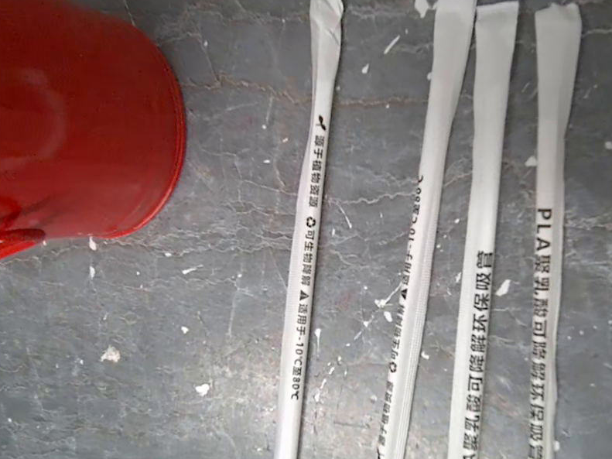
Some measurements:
**Question:** From where the camera stands, is the spot at (524,234) or the spot at (216,430) closer? Reply in plain English.
**Answer:** The spot at (524,234) sits closer.

**Question:** Work out how far the spot at (582,423) is from the camera's viewpoint. Reply in plain English.
**Answer:** Estimated at 182 mm.

**Question:** How much greater is the camera distance to the spot at (155,310) than to the spot at (379,318)? Reply in plain English.
**Answer:** About 41 mm.

**Question:** In three-dimensional space, how far apart are the spot at (379,318) and the spot at (241,450)? Reply in plain English.
**Answer:** Approximately 90 mm.

**Question:** Tell me the distance between the camera and the spot at (231,117). Reply in plain English.
**Answer:** I'd say 232 mm.

**Question:** What distance is the spot at (241,450) from the camera at? Reply in plain English.
**Answer:** I'd estimate 239 mm.

**Question:** What's the distance between the spot at (216,430) and the spot at (582,423)? Reply in plain English.
**Answer:** My estimate is 161 mm.

